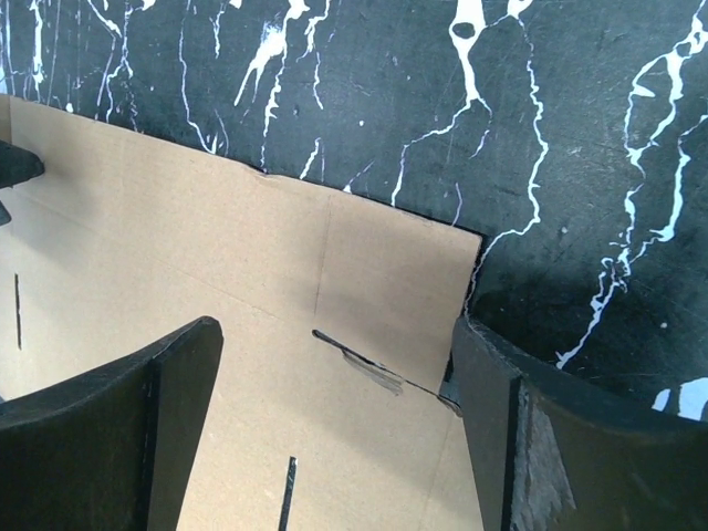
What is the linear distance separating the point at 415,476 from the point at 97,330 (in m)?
0.209

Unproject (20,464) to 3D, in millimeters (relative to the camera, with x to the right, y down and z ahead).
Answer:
(-42, 25, 60)

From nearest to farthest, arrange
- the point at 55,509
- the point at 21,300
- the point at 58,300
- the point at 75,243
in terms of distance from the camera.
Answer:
the point at 55,509, the point at 75,243, the point at 58,300, the point at 21,300

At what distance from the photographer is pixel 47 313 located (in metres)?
0.317

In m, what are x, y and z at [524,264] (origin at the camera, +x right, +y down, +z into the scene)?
(0.051, 0.000, 0.143)

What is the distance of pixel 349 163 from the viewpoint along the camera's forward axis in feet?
0.562

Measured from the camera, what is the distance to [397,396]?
17.5 centimetres

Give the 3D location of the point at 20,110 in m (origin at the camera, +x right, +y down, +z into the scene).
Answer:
(-0.203, -0.095, 0.291)

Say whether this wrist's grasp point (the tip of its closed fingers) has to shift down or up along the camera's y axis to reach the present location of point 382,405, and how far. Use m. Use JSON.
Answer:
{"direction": "down", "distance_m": 0.033}

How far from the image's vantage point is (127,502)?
8.8cm

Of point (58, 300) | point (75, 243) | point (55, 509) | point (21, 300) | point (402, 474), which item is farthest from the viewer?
point (21, 300)

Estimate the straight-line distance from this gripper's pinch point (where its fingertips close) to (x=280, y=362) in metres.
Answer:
0.065

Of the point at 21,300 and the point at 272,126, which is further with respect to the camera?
the point at 21,300

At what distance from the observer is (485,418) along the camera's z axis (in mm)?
114

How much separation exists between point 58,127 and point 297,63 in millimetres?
175

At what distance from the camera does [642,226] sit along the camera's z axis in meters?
0.125

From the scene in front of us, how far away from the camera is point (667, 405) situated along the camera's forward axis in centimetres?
12.8

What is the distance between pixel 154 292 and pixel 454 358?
0.167 meters

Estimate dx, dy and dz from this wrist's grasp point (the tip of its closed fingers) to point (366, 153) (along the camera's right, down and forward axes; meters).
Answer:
(0.011, -0.058, 0.018)

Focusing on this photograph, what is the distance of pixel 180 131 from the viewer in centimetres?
21.8

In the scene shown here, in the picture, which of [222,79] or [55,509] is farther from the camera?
[222,79]

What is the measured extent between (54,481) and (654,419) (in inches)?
3.42

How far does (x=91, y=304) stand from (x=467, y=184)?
238 millimetres

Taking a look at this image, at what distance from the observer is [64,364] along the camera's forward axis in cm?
31.5

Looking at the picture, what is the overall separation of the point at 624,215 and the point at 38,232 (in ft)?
1.071

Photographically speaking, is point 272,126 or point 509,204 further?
point 272,126

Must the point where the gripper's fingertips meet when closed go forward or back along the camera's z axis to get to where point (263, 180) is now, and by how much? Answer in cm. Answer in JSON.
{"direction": "forward", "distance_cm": 4.4}
